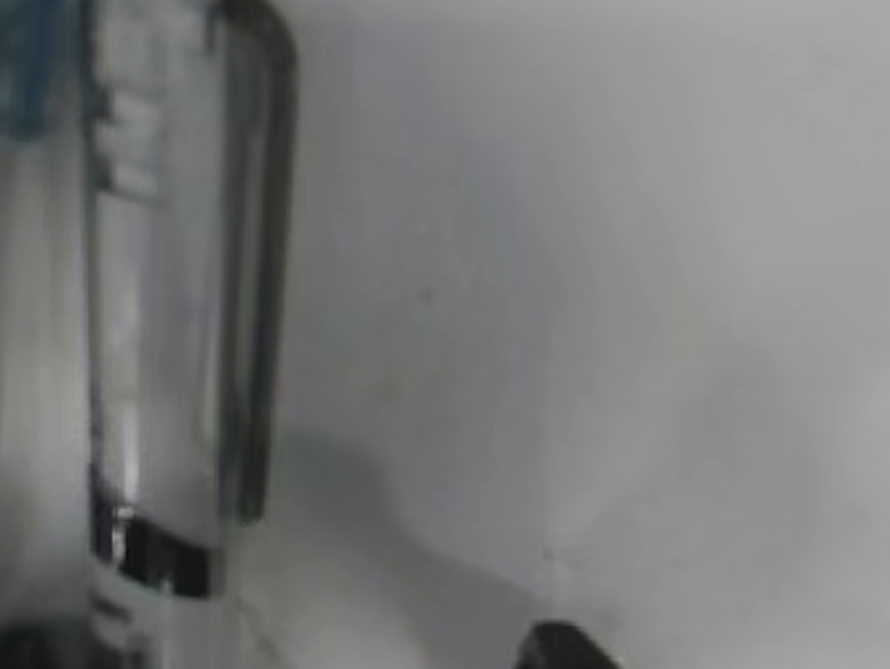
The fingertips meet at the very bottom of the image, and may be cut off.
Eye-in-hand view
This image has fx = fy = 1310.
In the wrist camera view, aligning the jaws with the pen at <188, 52> takes a move of 0.6 centimetres left and 5.7 centimetres up.
